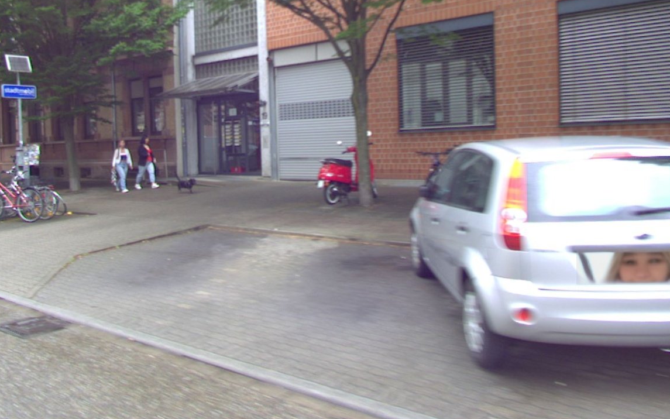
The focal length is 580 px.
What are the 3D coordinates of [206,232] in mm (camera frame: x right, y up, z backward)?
(-2290, -392, -10184)

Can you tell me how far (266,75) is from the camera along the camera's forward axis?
657 inches

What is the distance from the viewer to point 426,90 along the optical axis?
1424 centimetres

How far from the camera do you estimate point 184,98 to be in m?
16.6

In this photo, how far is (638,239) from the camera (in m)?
3.54

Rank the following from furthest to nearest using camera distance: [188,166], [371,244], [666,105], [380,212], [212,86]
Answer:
[188,166], [212,86], [666,105], [380,212], [371,244]

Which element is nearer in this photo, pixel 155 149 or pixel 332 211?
pixel 332 211

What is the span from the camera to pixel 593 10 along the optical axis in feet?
39.9

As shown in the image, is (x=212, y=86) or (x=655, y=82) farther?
(x=212, y=86)

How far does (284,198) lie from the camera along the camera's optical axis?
13.8m

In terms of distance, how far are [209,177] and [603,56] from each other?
1164 cm

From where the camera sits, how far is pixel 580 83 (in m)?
12.4

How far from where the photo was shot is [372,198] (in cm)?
1132

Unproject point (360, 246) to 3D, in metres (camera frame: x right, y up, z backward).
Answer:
(0.34, -0.50, -8.59)

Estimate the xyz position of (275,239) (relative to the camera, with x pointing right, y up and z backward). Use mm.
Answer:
(-951, -453, -9243)

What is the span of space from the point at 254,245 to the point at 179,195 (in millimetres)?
6763

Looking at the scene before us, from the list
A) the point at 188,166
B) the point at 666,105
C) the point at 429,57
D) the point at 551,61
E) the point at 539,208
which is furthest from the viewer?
the point at 188,166

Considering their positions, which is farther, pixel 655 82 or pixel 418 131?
pixel 418 131

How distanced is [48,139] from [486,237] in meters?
23.6

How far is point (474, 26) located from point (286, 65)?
543cm

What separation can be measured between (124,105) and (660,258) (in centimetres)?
1978

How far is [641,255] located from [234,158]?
15.5 metres

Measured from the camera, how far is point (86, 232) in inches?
401
